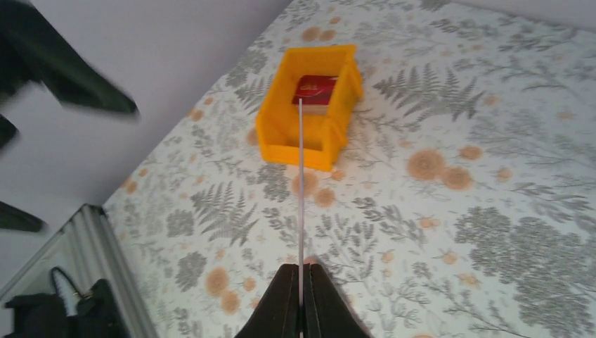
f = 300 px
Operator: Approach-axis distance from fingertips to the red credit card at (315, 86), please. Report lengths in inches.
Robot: 16.9in
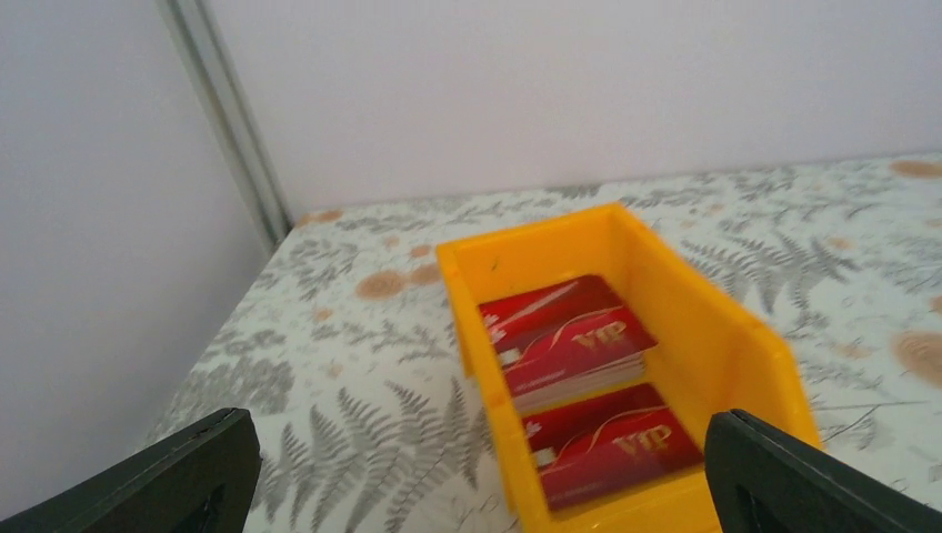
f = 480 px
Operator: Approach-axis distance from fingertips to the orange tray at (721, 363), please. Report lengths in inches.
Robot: 4.3in
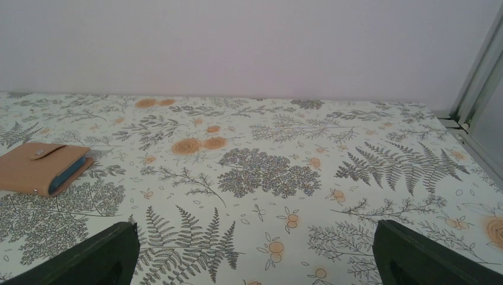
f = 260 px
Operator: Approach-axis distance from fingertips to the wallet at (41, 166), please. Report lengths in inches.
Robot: 7.2in
